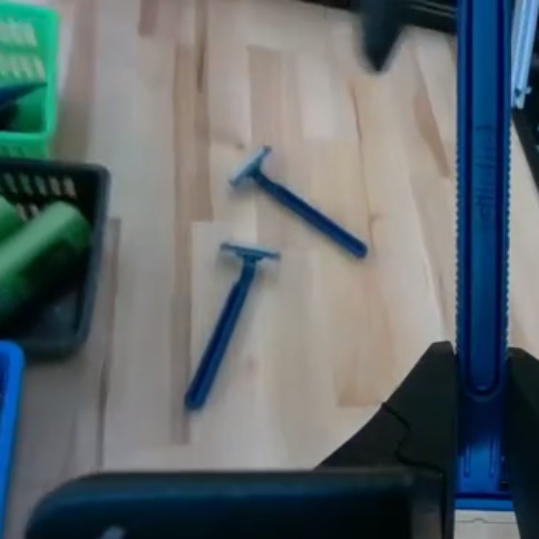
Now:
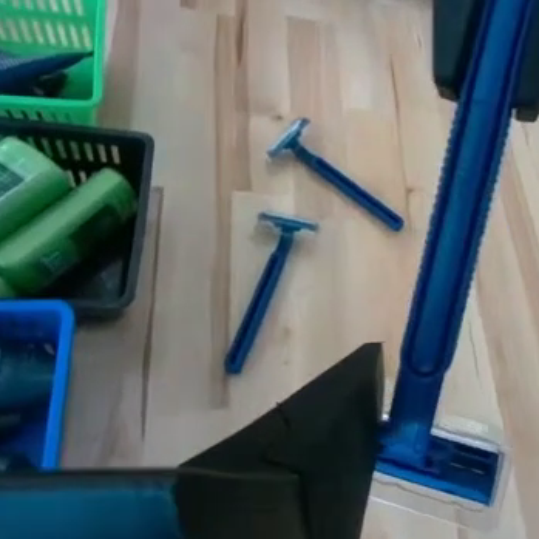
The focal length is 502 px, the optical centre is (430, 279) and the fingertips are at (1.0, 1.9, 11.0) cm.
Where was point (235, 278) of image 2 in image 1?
[196, 310]
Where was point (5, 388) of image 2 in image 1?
out of view
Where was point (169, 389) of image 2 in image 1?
[126, 427]
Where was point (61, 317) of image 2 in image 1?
[9, 359]
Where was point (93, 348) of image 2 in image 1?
[44, 387]
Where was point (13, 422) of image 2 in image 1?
out of view
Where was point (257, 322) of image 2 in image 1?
[219, 354]
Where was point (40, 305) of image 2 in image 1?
out of view
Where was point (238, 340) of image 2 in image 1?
[200, 374]
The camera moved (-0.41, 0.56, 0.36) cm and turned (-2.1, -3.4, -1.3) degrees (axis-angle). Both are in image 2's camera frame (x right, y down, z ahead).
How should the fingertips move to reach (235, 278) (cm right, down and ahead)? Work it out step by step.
Same point in image 1: (196, 310)
Lens distortion: small
Corrected for the turn = (196, 310) rotated by (2.1, 3.4, 1.3) degrees = (231, 286)
Shift in y = 286 - 278 = 8 px, too small to triangulate
Depth by eye ≈ 33.2 cm
Right of the camera = (x - centre x) × depth / focal length = (235 - 430) × 33.2 / 502 = -12.9 cm
Down from the camera = (y - centre y) × depth / focal length = (278 - 279) × 33.2 / 502 = -0.1 cm
Offset = (right, down, depth) - fingertips = (-12.9, -0.1, 33.2) - (1.0, 1.9, 11.0) = (-13.9, -2.0, 22.2) cm
Would the fingertips close on that exact spot? no
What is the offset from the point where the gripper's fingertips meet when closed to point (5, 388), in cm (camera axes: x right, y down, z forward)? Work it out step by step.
Same point in image 1: out of view, so can't triangulate
Depth by eye ≈ 22.8 cm
Right of the camera ≈ -19.6 cm
Down from the camera ≈ 5.0 cm
Offset = (right, down, depth) - fingertips = (-19.6, 5.0, 22.8) - (1.0, 1.9, 11.0) = (-20.6, 3.1, 11.8) cm
Would the fingertips close on that exact spot? no
